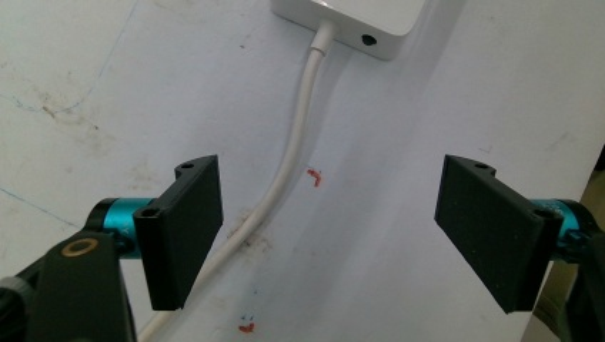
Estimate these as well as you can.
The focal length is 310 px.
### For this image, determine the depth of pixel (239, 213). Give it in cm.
Close to 18.5 centimeters.

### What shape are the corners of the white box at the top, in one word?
Rounded

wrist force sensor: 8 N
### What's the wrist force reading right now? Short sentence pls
The wrist force sensor reads 8 N.

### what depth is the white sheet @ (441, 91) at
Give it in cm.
It's roughly 18.6 centimeters from the lens.

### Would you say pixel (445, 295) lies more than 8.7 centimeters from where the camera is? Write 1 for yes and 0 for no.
1

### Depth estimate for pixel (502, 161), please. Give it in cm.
About 18.2 centimeters.

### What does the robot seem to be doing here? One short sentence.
It may be lining up to grasp the white cable, but nothing is held yet.

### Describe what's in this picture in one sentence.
An open black two-jaw gripper with teal parts is over a marked-up white surface, with a white cable running to a white rounded box at the top.

